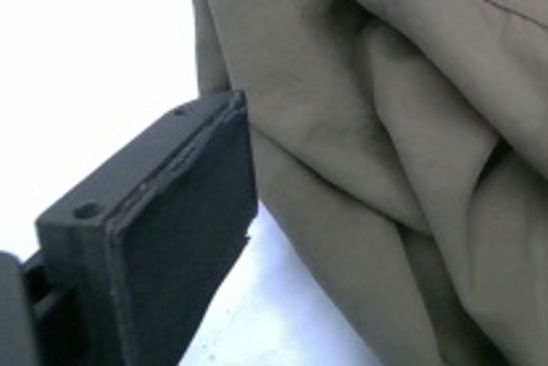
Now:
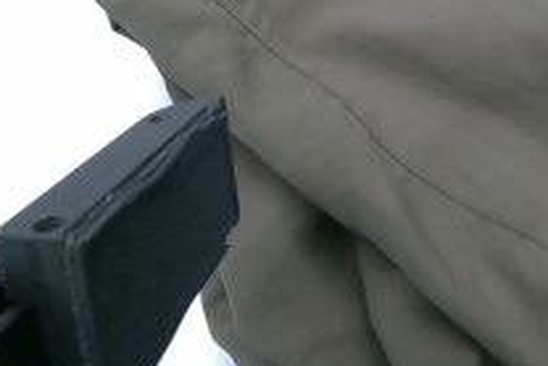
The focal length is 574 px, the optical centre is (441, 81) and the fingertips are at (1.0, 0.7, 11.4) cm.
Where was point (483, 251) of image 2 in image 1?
[501, 41]
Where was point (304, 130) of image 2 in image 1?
out of view
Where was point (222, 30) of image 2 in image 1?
out of view
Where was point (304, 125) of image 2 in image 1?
out of view
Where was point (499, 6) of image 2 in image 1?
out of view
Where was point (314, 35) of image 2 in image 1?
out of view
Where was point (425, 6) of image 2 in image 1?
out of view
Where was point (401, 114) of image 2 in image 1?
out of view
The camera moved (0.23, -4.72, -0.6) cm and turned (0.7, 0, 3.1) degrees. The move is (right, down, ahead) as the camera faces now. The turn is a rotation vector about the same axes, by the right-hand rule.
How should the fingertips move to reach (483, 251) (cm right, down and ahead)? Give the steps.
Match in image 1: (501, 41)
Lens distortion: small
With the camera's turn undone = (501, 41) rotated by (-0.7, 0, -3.1) degrees = (499, 45)
Disparity in y = 45 - 251 = -206 px
Pixels from centre = 45 - 81 = -36 px
Depth = (focal length * move down - pixels from centre * move ahead) / disparity = (574 * (-4.72) - (-36) * (-0.6)) / (-206) = (-2709.28 - 21.6) / (-206) = -2730.88 / (-206) = 13.3 cm
Right of the camera = (x - centre x) * depth / focal length = (483 - 441) * 13.3 / 574 = 1.0 cm
Down from the camera = (y - centre y) * depth / focal length = (251 - 81) * 13.3 / 574 = 3.9 cm
Offset = (right, down, depth) - fingertips = (1.0, 3.9, 13.3) - (1.0, 0.7, 11.4) = (0.0, 3.2, 1.9) cm
Between the fingers? no
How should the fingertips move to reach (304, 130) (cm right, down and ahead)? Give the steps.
Match in image 1: out of view, so can't triangulate
Estimated depth: about 13.1 cm
Right of the camera = (x - centre x) * depth / focal length = (304 - 441) * 13.1 / 574 = -3.1 cm
Down from the camera = (y - centre y) * depth / focal length = (130 - 81) * 13.1 / 574 = 1.1 cm
Offset = (right, down, depth) - fingertips = (-3.1, 1.1, 13.1) - (1.0, 0.7, 11.4) = (-4.1, 0.4, 1.7) cm
Between the fingers? no
